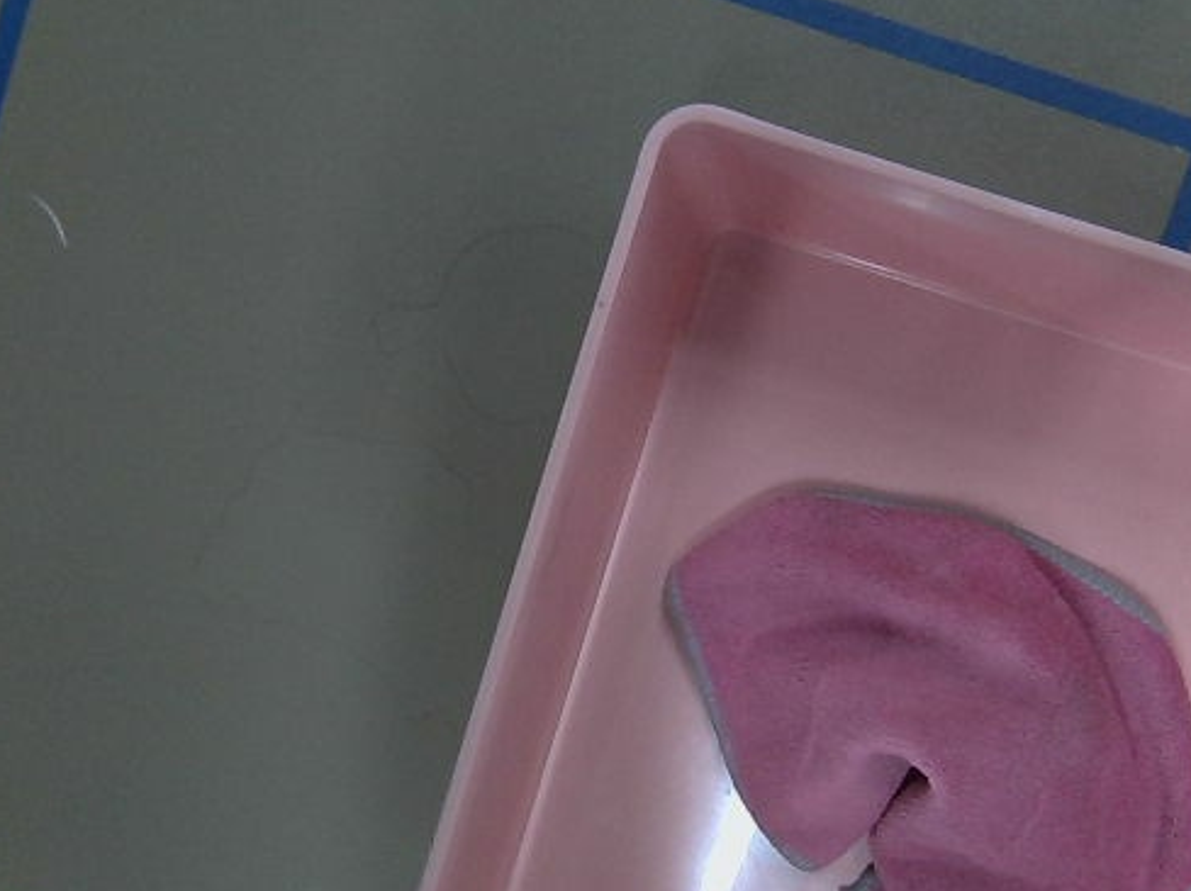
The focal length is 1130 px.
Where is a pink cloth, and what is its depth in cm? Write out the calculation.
Pixel: (931, 685)
Opposite edges: (764, 831), (1145, 609)
Size in pixels = √((1145 - 764)² + (831 - 609)²) = 441 px
Physical size ≈ 14.6 cm
Distance = focal length · physical size / size in pixels = 1130 · 14.6 / 441 = 37.4 cm
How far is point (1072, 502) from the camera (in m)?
0.381
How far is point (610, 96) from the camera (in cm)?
38.1
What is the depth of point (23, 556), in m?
0.409
